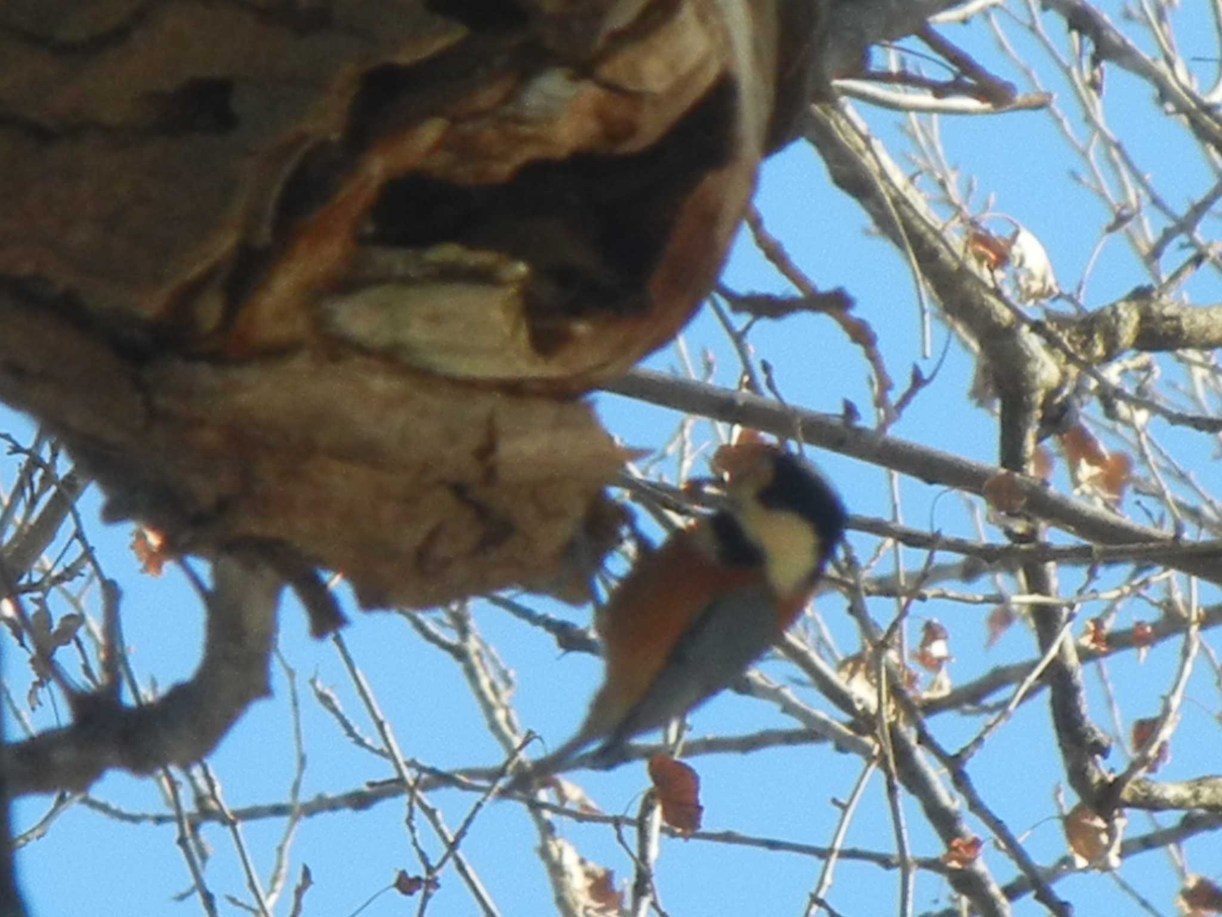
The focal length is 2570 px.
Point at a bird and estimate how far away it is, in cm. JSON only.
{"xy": [707, 600], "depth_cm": 80.3}
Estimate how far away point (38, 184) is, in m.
0.552
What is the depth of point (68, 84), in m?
0.548
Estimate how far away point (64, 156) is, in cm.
55.2
